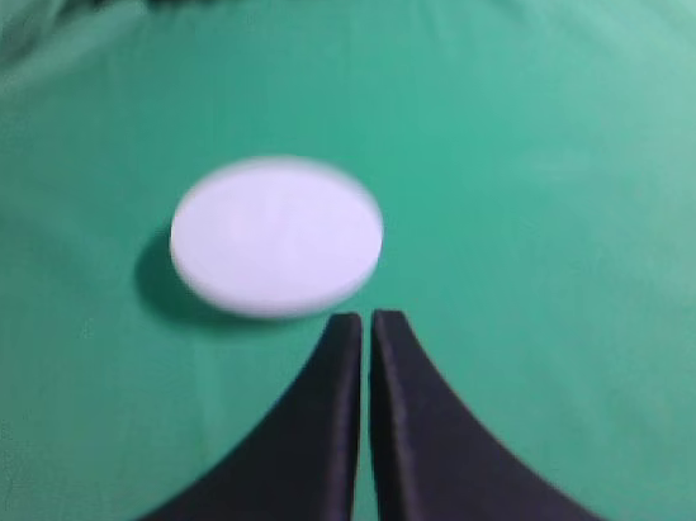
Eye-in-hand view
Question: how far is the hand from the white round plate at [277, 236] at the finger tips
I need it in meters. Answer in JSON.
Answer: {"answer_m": 0.235}

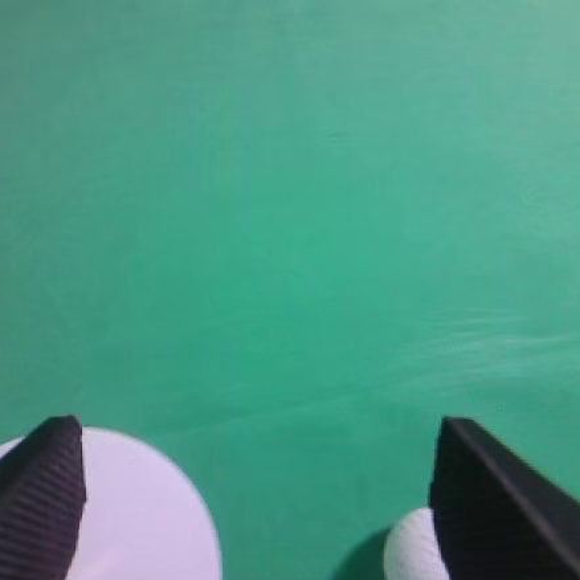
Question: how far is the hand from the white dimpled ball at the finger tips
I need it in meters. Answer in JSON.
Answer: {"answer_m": 0.136}

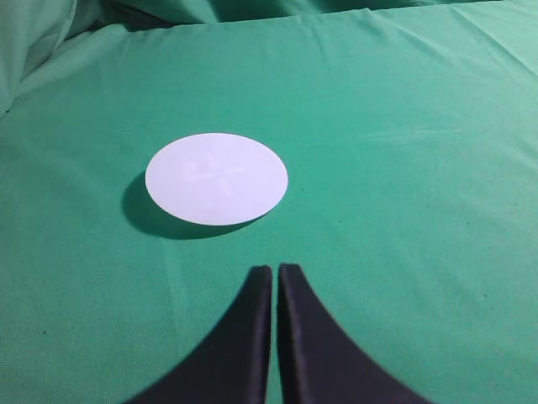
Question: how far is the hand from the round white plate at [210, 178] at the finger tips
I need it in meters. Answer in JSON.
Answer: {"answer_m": 0.232}

